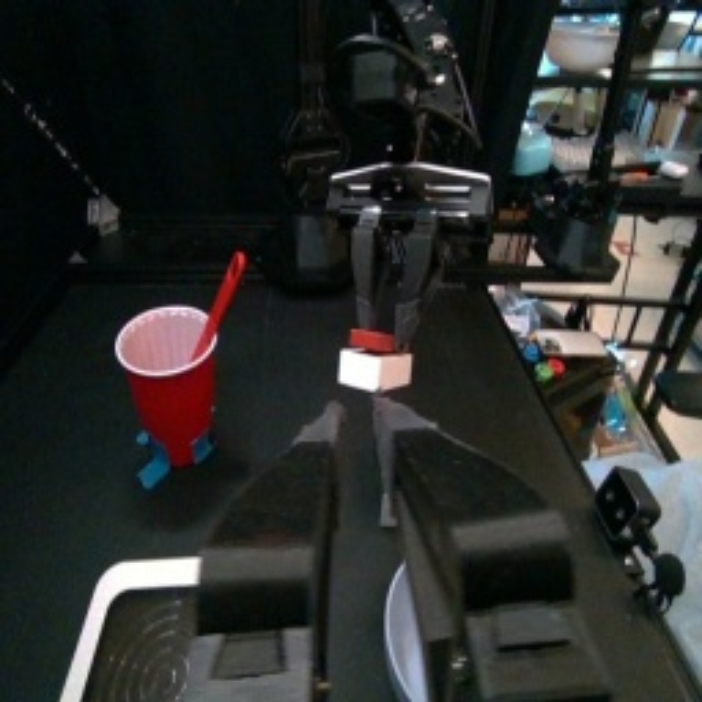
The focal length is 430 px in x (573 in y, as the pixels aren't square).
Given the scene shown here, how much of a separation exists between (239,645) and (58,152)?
81.5 centimetres

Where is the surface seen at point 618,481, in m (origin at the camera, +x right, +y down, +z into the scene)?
(0.268, 0.094, 0.428)

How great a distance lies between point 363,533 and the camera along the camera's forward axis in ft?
1.401

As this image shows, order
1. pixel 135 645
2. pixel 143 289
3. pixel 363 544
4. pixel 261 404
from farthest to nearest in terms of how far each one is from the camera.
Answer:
pixel 143 289 → pixel 261 404 → pixel 363 544 → pixel 135 645

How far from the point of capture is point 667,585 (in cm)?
38.0

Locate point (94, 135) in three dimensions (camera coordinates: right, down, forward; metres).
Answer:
(-0.465, -0.300, 0.772)

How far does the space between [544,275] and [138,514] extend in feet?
2.312

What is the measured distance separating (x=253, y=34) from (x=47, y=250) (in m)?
0.422

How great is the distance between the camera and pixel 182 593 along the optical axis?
0.361 meters

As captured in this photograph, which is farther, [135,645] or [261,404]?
[261,404]

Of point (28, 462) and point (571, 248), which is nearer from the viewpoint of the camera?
point (28, 462)

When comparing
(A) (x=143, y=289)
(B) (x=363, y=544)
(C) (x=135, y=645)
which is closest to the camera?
(C) (x=135, y=645)

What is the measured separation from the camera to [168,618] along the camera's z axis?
1.149 feet

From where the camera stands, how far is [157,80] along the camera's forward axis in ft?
2.420

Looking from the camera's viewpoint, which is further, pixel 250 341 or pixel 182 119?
pixel 182 119

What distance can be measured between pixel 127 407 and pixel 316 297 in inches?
12.00

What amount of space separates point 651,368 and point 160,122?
6.209 feet

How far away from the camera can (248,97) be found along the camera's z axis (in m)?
0.755

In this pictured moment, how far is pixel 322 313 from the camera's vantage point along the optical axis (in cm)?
67.0

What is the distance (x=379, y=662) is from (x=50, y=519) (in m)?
0.329

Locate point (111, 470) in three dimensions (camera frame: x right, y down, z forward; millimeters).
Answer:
(-257, 92, 456)

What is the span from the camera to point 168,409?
0.420m

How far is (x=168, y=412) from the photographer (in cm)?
42.1
